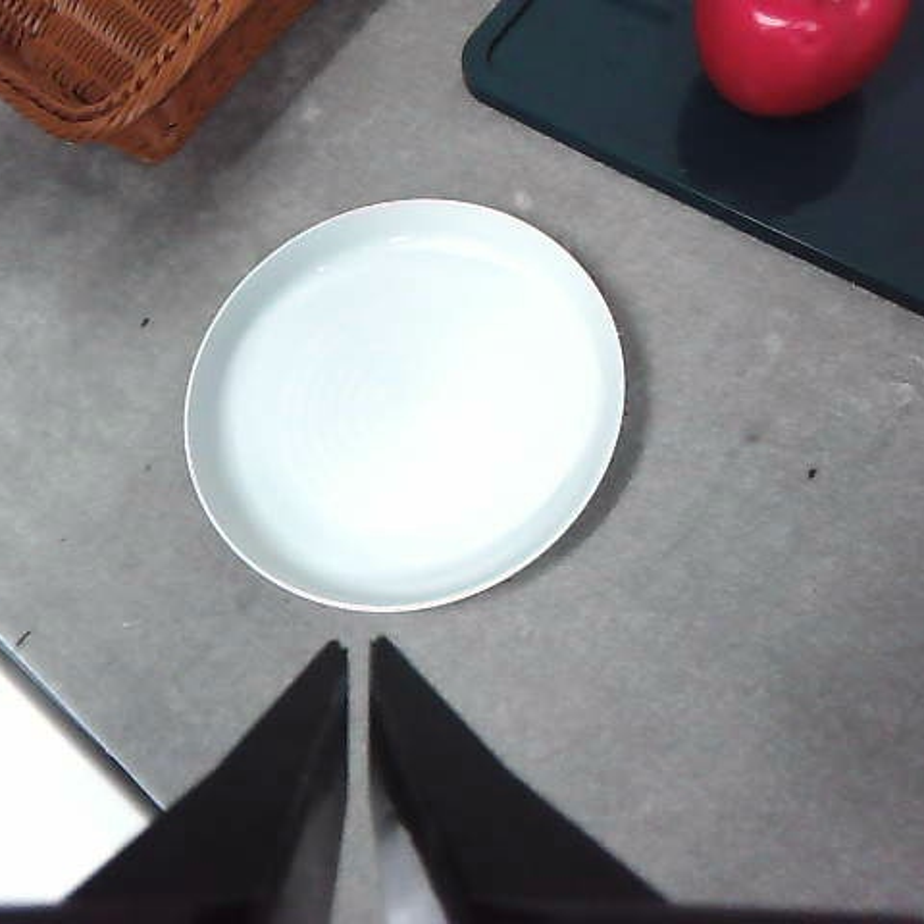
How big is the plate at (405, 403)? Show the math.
Physical span ~ 18.4 cm
Opposite edges: (187, 406), (622, 406)
Span in pixels = 622 - 187 = 435 px
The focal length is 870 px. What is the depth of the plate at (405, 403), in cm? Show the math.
Distance = focal length * physical span / span in pixels = 870 * 18.4 / 435 = 36.8 cm
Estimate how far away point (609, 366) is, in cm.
34.6
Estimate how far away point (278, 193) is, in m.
0.433
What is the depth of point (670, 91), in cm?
39.0
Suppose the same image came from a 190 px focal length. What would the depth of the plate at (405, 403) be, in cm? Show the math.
Distance = focal length * physical span / span in pixels = 190 * 18.4 / 435 = 8.0 cm
